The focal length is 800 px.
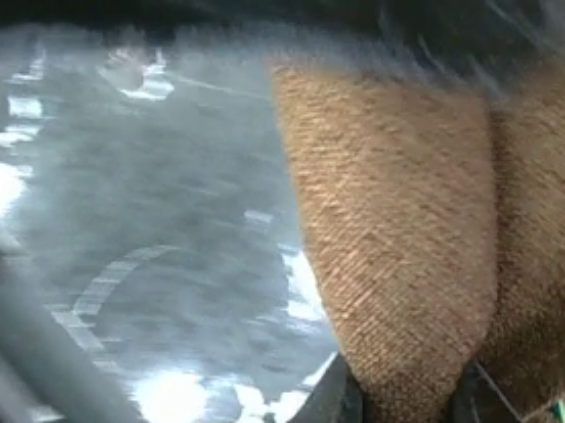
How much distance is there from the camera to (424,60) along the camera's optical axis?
0.290 ft

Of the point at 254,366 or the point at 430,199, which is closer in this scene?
the point at 430,199

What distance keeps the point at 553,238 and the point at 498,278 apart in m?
0.011

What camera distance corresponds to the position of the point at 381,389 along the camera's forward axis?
0.118 metres

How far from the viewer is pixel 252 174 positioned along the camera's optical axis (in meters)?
0.152

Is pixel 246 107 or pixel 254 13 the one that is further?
pixel 246 107

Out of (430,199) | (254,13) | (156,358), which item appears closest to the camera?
(254,13)

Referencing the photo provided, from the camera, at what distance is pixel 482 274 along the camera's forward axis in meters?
0.119

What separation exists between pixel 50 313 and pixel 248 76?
0.071 meters

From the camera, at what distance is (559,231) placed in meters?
0.124

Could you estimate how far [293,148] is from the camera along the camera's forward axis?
0.405 ft

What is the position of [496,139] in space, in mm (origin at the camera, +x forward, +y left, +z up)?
(124, -34, 11)

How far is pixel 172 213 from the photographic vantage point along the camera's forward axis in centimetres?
16.1

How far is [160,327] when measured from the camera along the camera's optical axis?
17.0 centimetres

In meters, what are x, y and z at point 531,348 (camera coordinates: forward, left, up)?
(0.128, -0.041, -0.023)

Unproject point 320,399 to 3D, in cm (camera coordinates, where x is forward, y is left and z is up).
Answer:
(11.9, -0.6, -2.8)

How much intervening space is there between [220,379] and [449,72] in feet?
0.322

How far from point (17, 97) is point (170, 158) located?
32 mm

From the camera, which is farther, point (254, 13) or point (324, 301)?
point (324, 301)

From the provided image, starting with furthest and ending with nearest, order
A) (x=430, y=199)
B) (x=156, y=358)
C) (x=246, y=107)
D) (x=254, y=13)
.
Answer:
(x=156, y=358), (x=246, y=107), (x=430, y=199), (x=254, y=13)

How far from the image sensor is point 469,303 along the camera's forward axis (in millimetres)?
117

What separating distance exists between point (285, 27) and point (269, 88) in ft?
0.220
